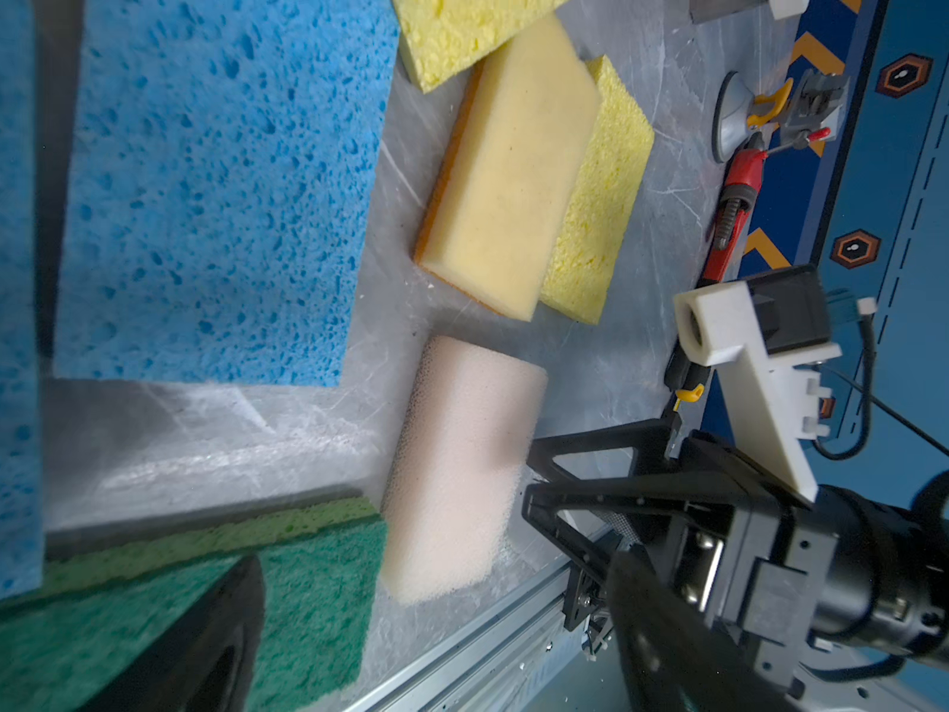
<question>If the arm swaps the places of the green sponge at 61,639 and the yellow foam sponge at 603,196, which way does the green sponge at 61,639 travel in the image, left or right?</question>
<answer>right</answer>
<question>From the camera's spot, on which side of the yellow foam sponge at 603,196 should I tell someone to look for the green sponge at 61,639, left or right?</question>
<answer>left</answer>
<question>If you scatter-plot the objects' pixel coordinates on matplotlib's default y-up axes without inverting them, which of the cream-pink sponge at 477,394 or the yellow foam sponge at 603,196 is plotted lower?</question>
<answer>the yellow foam sponge</answer>
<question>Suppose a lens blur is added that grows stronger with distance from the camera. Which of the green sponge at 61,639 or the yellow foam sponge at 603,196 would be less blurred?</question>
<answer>the green sponge</answer>
